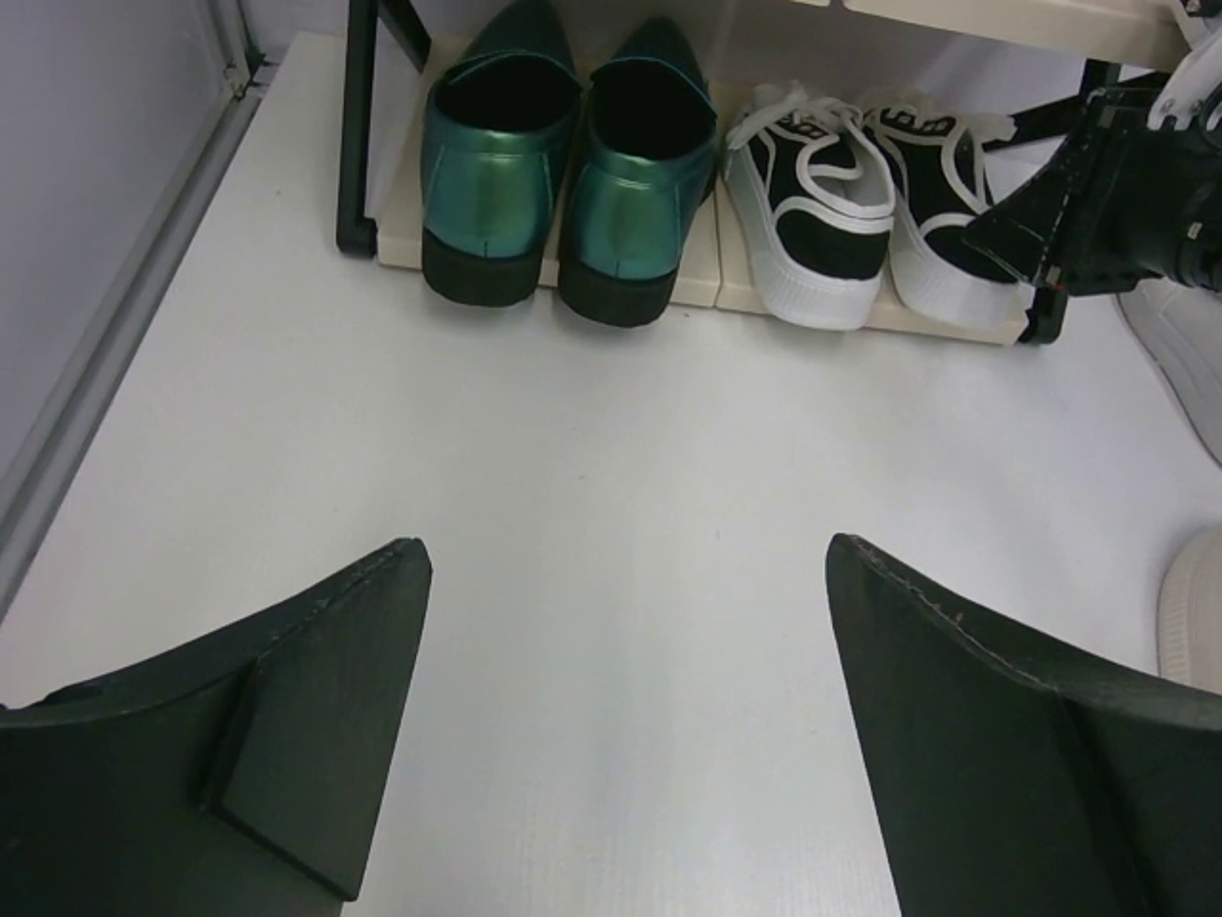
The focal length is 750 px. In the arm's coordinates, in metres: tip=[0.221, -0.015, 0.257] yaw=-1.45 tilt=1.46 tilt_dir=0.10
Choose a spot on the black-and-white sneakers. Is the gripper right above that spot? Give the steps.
Black-and-white sneakers: pixel (862, 182)
Spot straight below the gripper: (544, 785)
Gap right in the image: about 0.173 m
Gap up in the image: about 0.346 m
Image right, in the arm's axes = (cos(yaw), sin(yaw)) = (cos(-1.45), sin(-1.45)) = (0.121, -0.993)
Image up, in the arm's axes = (-sin(yaw), cos(yaw)) = (0.993, 0.121)
Move = gap right * image right + gap up * image up = 0.173 * (0.121, -0.993) + 0.346 * (0.993, 0.121) = (0.365, -0.130) m
New position = tip + move = (0.221, -0.015) + (0.365, -0.130) = (0.586, -0.145) m
Distance to move = sqrt(0.365^2 + (-0.130)^2) = 0.387 m
Lined up (within 0.02 m)? 0.387 >= 0.02, so no
